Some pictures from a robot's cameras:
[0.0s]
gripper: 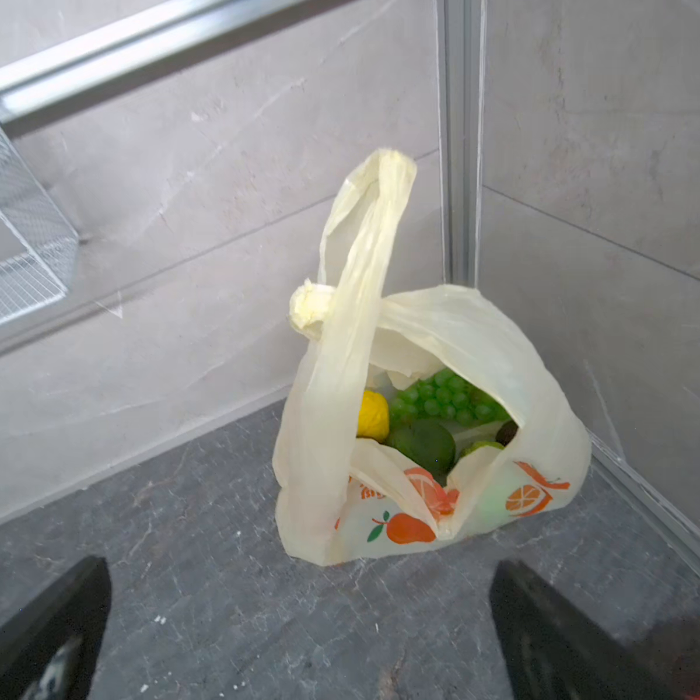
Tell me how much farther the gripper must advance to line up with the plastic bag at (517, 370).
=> 10.1cm
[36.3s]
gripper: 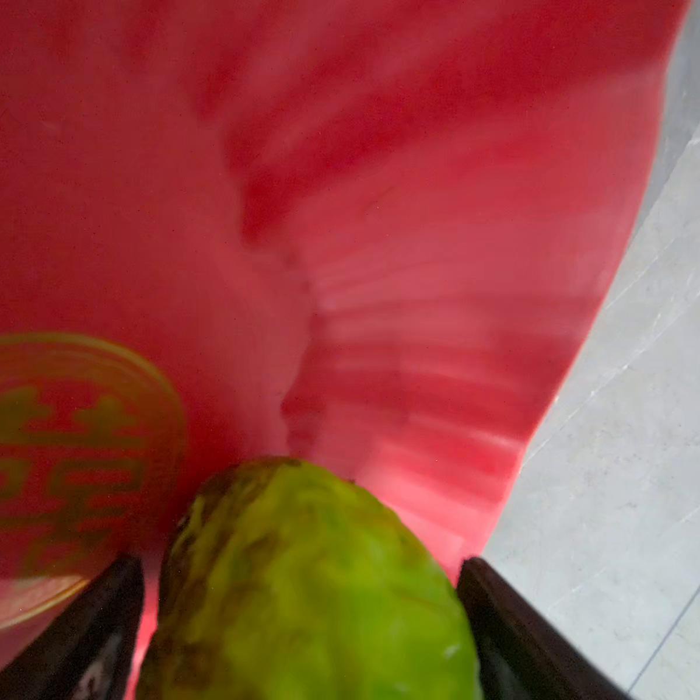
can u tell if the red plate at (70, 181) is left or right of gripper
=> Left
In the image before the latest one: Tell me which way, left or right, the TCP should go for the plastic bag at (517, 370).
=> Right
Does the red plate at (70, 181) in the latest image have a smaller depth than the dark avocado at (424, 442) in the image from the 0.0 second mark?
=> Yes
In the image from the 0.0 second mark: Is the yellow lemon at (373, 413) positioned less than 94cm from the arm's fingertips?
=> Yes
